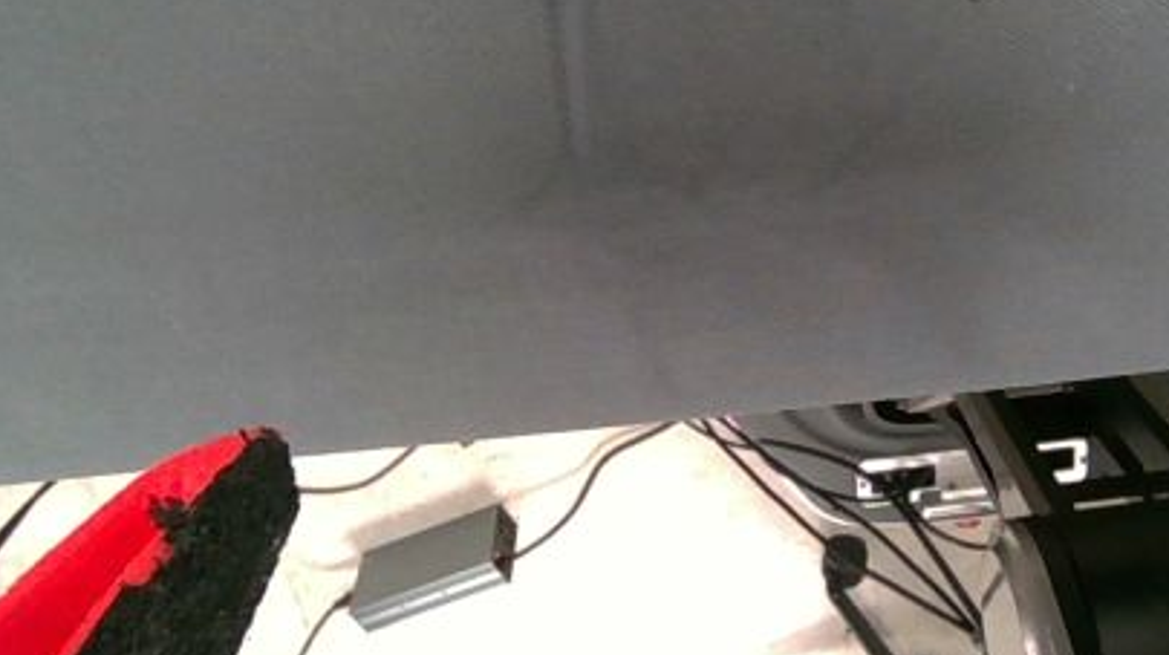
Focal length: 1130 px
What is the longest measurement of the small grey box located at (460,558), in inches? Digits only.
8.5
